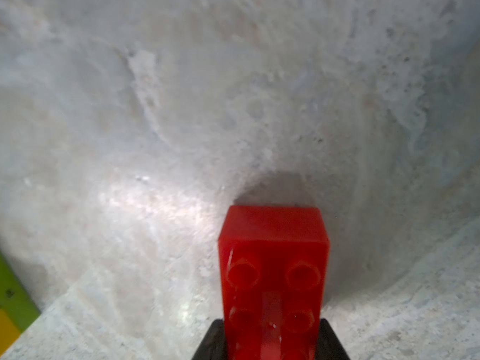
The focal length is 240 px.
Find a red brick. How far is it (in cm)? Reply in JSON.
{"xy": [272, 280], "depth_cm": 7.2}
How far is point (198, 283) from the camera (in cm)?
10.0
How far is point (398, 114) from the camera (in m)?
0.07
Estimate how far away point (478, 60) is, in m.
0.07
